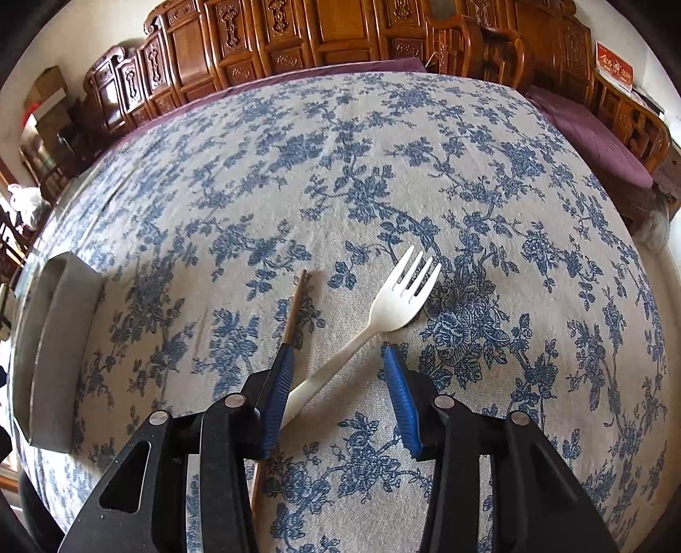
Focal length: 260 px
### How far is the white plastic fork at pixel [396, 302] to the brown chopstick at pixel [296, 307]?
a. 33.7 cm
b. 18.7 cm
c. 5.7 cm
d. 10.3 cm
c

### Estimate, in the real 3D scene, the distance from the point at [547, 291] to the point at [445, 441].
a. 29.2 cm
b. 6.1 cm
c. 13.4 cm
c

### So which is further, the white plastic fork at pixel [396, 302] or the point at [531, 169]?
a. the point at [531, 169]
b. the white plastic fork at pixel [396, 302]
a

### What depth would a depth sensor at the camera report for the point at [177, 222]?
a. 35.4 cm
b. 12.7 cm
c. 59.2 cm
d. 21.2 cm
d

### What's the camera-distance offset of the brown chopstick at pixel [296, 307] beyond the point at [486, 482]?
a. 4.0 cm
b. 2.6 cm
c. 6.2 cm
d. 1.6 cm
c

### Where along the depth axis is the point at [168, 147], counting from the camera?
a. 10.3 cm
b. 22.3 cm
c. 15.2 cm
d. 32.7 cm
d

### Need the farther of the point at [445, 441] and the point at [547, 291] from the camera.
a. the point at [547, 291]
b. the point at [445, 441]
a

